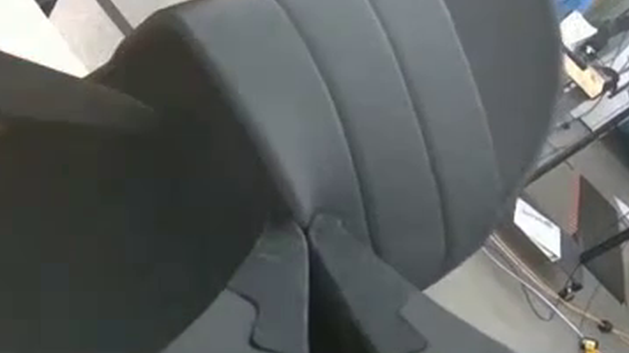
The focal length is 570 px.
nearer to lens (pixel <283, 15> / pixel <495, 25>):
Pixel <283, 15>
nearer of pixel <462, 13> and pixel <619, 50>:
Pixel <462, 13>
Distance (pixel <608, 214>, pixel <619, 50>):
1854 millimeters
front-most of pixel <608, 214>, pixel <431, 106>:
Pixel <431, 106>
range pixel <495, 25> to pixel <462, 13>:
10 millimeters
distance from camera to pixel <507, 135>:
160 millimeters
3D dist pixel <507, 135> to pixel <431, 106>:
29 millimeters
